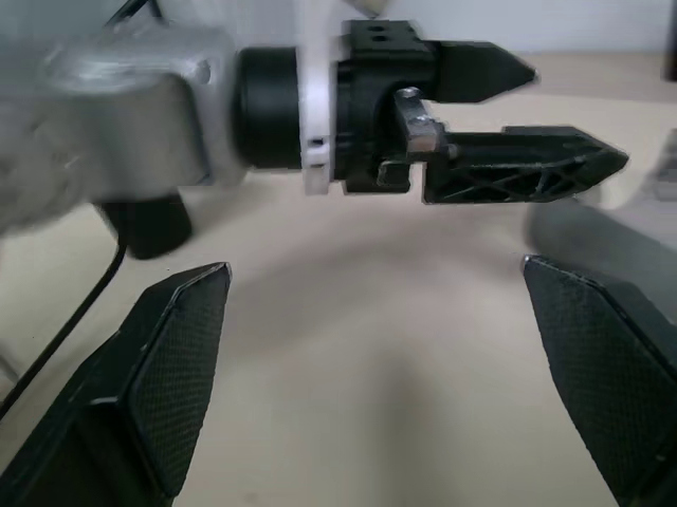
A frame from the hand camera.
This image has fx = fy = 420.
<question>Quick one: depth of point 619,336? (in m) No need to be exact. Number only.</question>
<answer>0.07</answer>
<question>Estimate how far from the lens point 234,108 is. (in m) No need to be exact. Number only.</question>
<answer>0.15</answer>
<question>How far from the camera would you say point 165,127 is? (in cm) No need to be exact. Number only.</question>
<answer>14</answer>
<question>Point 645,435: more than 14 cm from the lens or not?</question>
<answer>No.</answer>
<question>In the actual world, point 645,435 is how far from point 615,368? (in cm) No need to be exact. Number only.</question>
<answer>1</answer>
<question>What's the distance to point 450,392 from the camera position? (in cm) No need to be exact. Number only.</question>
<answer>17</answer>
